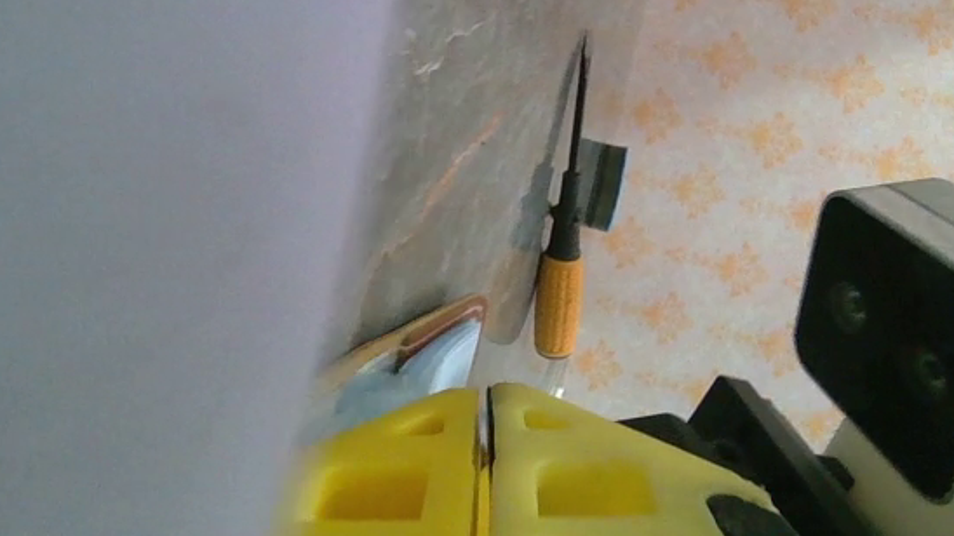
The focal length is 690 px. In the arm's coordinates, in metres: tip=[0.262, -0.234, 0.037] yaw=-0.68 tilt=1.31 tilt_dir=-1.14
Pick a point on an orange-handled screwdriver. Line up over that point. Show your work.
Orange-handled screwdriver: pixel (559, 298)
Where the gripper would land: (312, 368)
Gap right in the picture ≈ 0.127 m
Gap up in the picture ≈ -0.200 m (as if seen from straight overhead; perspective puts the point's pixel above the landing spot)
Picture right, in the arm's axes = (cos(yaw), sin(yaw)) = (cos(-0.68), sin(-0.68)) = (0.778, -0.629)
Picture up, in the arm's axes = (-sin(yaw), cos(yaw)) = (0.629, 0.778)
Move = gap right × picture right + gap up × picture up = 0.127 × (0.778, -0.629) + (-0.200) × (0.629, 0.778) = (-0.027, -0.235) m
Goal = tip + move = (0.262, -0.234) + (-0.027, -0.235) = (0.235, -0.469) m
Distance to move = √((-0.027)² + (-0.235)²) = 0.237 m
Already lined up (within 0.02 m)? 0.237 ≥ 0.02, so no
